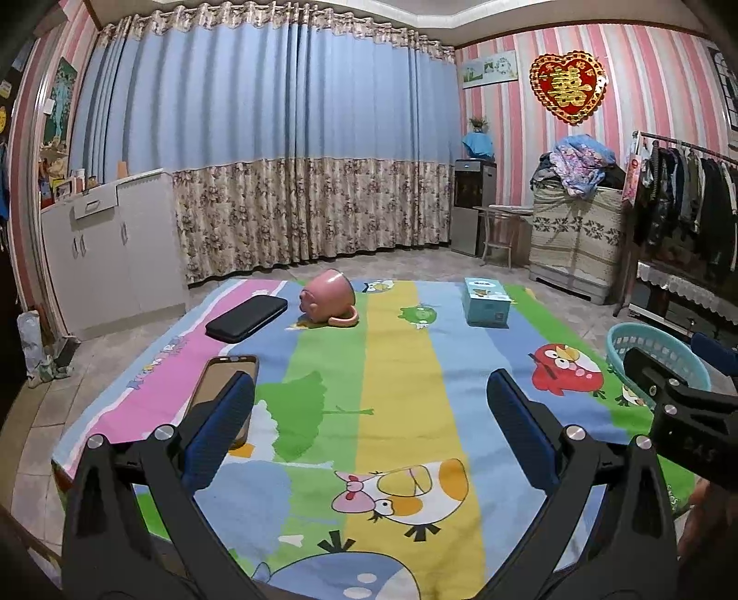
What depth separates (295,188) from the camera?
2250 millimetres

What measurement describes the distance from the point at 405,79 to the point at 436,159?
3.200 ft

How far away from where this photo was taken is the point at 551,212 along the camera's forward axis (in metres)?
1.835

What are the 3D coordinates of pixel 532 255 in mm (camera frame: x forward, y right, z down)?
(2092, 1369, -322)

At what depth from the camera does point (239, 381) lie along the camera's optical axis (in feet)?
0.312

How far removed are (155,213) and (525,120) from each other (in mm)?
3204

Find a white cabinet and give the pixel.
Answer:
(111, 249)

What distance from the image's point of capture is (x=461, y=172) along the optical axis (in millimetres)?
2740

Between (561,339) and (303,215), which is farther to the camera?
(303,215)

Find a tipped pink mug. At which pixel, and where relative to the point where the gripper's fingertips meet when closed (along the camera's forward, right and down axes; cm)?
(329, 299), offset (31.5, -6.2, -2.6)

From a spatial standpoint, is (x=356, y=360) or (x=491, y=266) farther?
(x=491, y=266)

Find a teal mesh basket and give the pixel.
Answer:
[659, 354]

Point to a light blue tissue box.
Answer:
[488,303]

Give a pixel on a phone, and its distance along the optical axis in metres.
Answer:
(212,378), 0.308 metres

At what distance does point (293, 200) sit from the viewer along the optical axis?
89.64 inches

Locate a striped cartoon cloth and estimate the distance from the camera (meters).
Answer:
(397, 379), 0.326 meters

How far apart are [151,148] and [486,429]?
2436 mm

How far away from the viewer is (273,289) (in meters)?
0.597

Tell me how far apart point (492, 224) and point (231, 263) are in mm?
2498

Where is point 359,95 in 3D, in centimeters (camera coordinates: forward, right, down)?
(222.6, -8.6, -186.6)

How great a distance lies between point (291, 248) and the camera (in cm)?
243.0

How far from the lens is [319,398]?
29.3cm

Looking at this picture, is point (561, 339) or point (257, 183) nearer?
point (561, 339)
